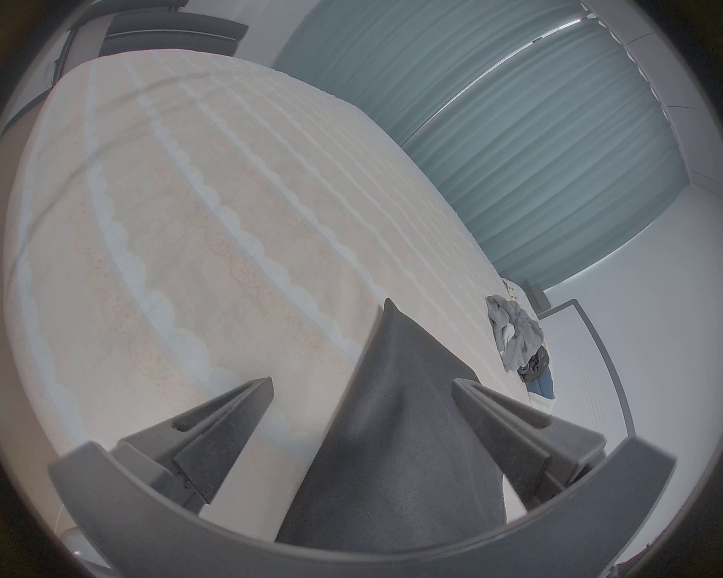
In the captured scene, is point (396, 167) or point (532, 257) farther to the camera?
point (532, 257)

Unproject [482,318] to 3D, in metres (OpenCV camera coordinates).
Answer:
(0.291, 0.071, 0.420)

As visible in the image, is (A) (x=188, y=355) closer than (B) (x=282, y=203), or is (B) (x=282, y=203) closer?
(A) (x=188, y=355)

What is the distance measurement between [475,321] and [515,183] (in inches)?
54.57

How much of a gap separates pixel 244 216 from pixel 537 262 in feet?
6.343

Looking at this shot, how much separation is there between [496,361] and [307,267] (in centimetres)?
44.7

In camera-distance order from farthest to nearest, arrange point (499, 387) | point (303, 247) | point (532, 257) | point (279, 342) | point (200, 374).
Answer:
1. point (532, 257)
2. point (499, 387)
3. point (303, 247)
4. point (279, 342)
5. point (200, 374)

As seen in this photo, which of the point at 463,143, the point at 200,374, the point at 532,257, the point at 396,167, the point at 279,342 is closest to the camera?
the point at 200,374

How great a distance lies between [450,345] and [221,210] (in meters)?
0.303

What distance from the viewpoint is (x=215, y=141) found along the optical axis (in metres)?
0.145

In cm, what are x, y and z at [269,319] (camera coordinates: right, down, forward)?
(-5.8, 2.0, 11.8)

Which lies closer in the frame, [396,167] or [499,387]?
[499,387]

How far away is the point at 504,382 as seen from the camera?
358 mm

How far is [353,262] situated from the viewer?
0.656ft

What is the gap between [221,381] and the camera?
8.3cm

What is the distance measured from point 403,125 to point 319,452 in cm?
174.6

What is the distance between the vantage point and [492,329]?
1.463 ft

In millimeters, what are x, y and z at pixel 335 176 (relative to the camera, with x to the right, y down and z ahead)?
(-36, -166, 265)

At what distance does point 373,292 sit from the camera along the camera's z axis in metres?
0.198

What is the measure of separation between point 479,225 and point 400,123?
992 mm

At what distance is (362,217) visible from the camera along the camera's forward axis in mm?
257

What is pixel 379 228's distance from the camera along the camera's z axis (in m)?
0.271

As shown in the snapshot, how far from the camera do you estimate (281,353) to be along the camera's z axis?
0.370 feet
